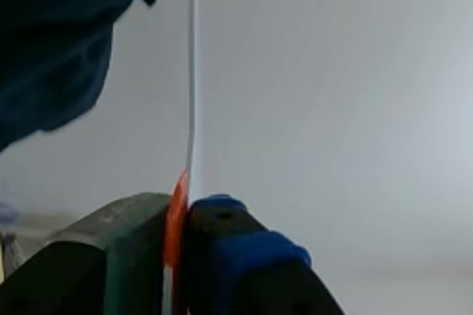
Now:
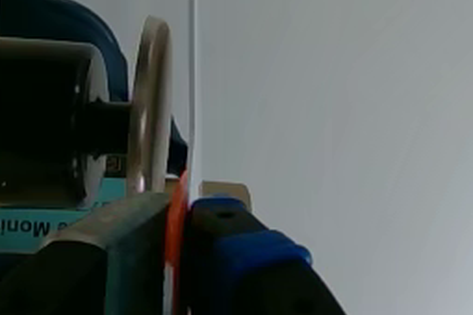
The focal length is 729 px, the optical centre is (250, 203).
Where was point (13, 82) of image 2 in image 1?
out of view
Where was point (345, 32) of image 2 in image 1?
out of view
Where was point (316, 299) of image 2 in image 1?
on the gripper
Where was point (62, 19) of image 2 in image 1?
out of view
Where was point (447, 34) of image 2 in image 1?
out of view
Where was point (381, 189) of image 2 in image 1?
out of view
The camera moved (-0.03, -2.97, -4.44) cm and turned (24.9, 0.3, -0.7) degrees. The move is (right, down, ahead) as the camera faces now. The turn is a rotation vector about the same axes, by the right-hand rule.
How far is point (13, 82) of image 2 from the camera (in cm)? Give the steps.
Match in image 1: out of view, so can't triangulate
Depth by eye ≈ 14.5 cm
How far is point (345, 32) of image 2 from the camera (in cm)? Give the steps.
Match in image 1: out of view, so can't triangulate
Depth by eye ≈ 102.4 cm
